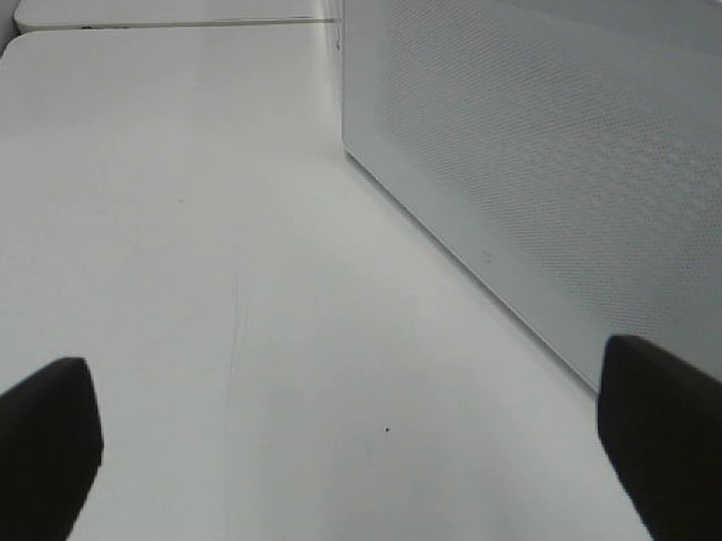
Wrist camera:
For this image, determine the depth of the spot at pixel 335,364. 42.7cm from the camera.
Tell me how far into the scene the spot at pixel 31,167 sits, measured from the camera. Estimated at 54.3cm.
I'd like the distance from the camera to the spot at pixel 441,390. That's 41.7cm.
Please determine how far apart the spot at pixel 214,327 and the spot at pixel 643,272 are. About 27.5cm apart.
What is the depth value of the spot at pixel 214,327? 44.4cm, roughly.
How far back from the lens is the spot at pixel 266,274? Somewhere near 47.4cm.
